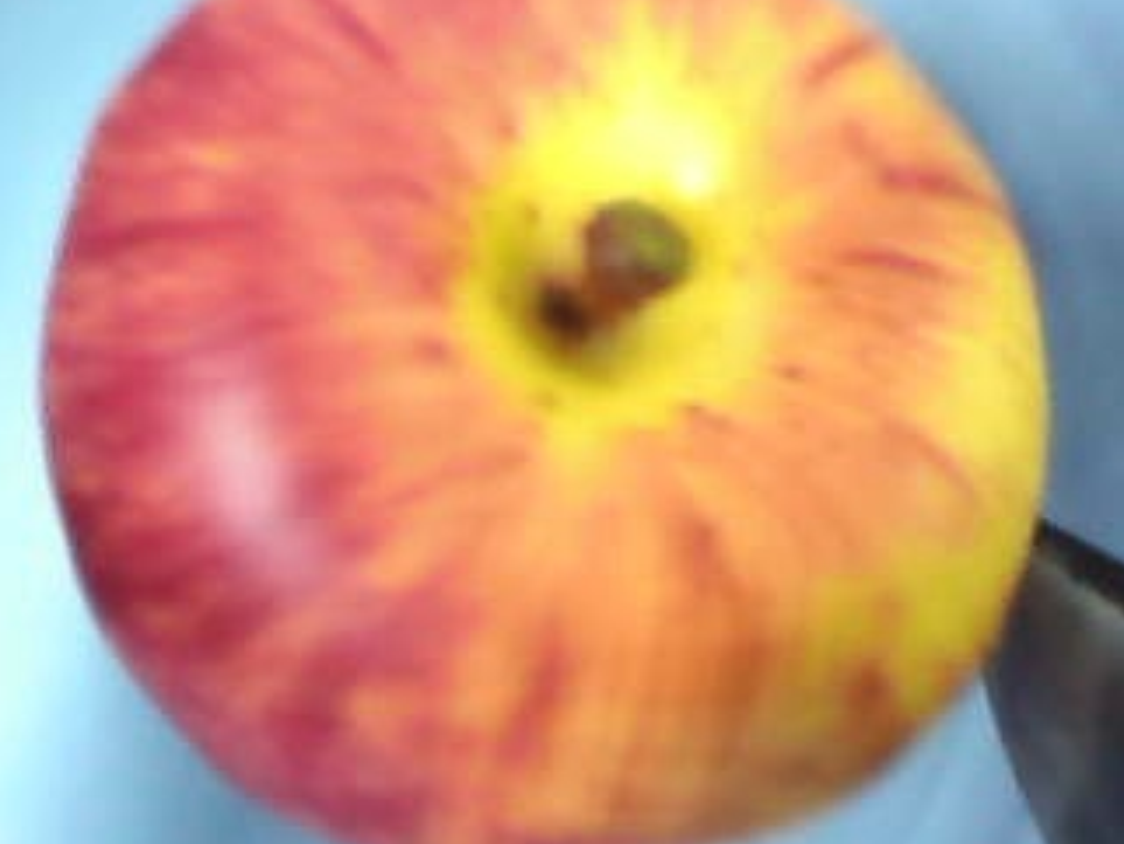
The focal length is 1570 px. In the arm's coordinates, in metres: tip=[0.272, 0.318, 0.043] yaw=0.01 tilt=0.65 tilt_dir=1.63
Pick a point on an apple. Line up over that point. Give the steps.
Apple: at (519, 383)
Where the gripper would land: (440, 538)
Error right in the picture ≈ 0.006 m
Error up in the picture ≈ 0.005 m
Picture right, in the arm's axes = (cos(yaw), sin(yaw)) = (cos(0.01), sin(0.01)) = (1.000, 0.010)
Picture up, in the arm's axes = (-sin(yaw), cos(yaw)) = (-0.010, 1.000)
Move = error right × picture right + error up × picture up = 0.006 × (1.000, 0.010) + 0.005 × (-0.010, 1.000) = (0.006, 0.005) m
New position = tip + move = (0.272, 0.318) + (0.006, 0.005) = (0.278, 0.323) m
Distance to move = √(0.006² + 0.005²) = 0.008 m
Lined up before moving (within 0.02 m)? 0.008 < 0.02, so yes
